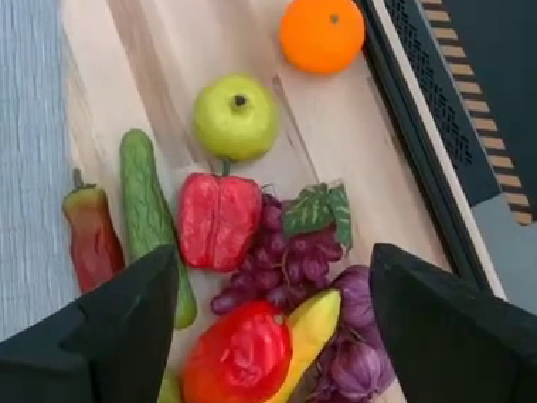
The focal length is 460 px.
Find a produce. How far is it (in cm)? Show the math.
Position in the image: (241, 247)
Endpoints: (211, 269), (223, 176)
Size in the image = sqrt((223 - 211)**2 + (269 - 176)**2) = 94 px
Real size ~ 7.4 cm
Depth = focal length * real size / size in the image = 460 * 7.4 / 94 = 36.2 cm
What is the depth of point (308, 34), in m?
0.418
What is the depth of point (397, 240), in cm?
44.1
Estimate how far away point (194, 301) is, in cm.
37.9
